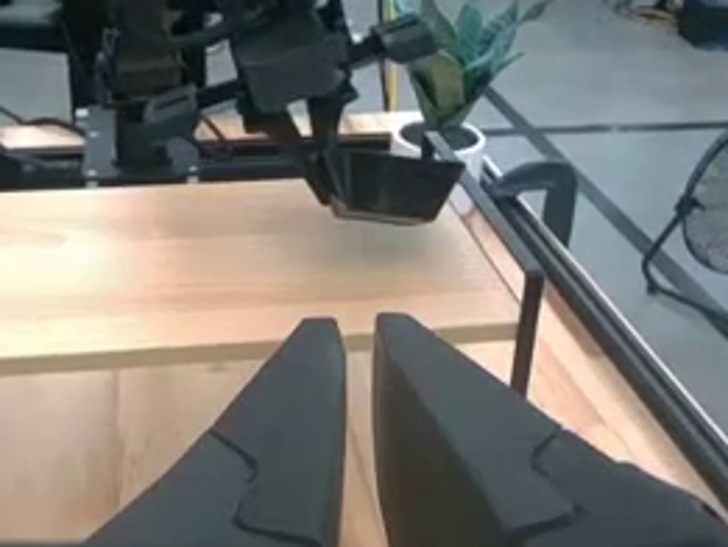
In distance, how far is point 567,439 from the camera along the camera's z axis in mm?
77

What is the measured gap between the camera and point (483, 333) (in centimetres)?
51.7

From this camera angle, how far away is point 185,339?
0.483 metres

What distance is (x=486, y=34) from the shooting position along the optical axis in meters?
0.869

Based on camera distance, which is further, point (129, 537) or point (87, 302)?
point (87, 302)

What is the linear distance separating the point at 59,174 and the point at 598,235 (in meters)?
2.015

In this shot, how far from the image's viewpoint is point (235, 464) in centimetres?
6.9

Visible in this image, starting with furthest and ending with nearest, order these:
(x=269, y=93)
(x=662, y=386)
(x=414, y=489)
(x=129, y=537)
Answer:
(x=662, y=386) > (x=269, y=93) > (x=414, y=489) > (x=129, y=537)

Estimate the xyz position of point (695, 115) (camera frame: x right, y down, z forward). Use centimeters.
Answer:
(120.1, -58.1, 339.4)

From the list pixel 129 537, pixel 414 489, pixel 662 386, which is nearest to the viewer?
pixel 129 537

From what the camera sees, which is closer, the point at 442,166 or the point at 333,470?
the point at 333,470

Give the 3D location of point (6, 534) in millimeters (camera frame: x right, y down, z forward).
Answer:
(-217, 158, 544)

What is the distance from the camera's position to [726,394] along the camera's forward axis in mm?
2050

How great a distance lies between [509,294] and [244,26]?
0.218 metres

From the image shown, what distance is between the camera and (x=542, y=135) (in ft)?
10.394

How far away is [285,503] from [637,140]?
328.5cm

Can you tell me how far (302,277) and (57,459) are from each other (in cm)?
21.8

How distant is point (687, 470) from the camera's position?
62.6 cm

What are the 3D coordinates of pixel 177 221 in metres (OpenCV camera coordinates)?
(-0.125, -0.034, 0.592)

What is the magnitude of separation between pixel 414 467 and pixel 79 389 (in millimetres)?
619

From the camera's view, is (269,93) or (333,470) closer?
(333,470)

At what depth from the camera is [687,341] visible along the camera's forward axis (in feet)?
7.262

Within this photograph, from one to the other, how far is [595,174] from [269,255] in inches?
98.92
